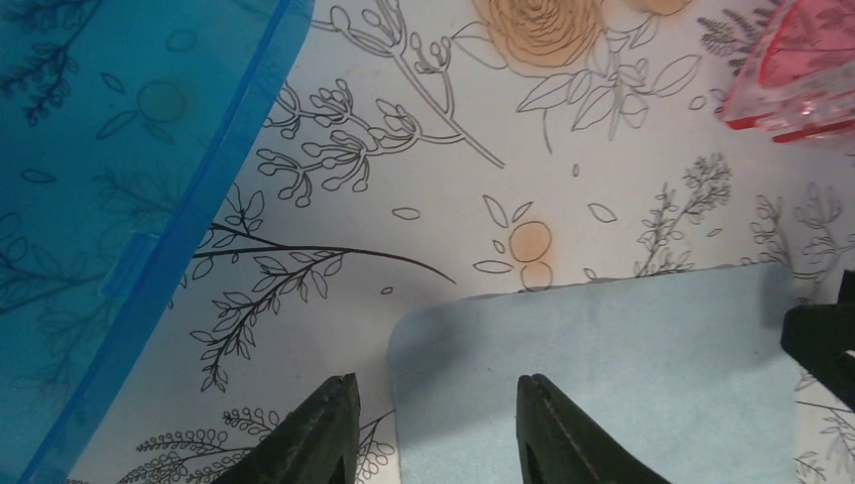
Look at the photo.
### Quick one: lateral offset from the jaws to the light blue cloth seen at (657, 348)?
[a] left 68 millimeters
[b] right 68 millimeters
b

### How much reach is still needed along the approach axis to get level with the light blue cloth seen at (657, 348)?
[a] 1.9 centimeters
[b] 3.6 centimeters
b

